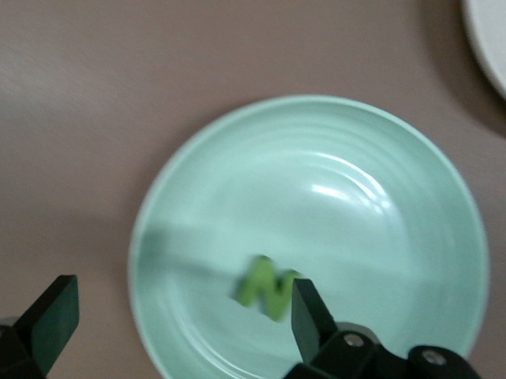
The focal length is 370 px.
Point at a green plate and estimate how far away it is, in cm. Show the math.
Position in the image: (392, 163)
Opposite edges: (130, 255), (480, 215)
Size in the image = √((480 − 130)² + (255 − 215)²) = 352 px
Actual size ≈ 19.5 cm
Depth = focal length × actual size ÷ size in the image = 370 × 19.5 ÷ 352 = 20.5 cm
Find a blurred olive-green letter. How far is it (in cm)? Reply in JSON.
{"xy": [264, 285], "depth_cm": 21.0}
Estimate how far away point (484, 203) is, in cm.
22.7
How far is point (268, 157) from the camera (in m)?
0.215
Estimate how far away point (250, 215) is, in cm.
21.9
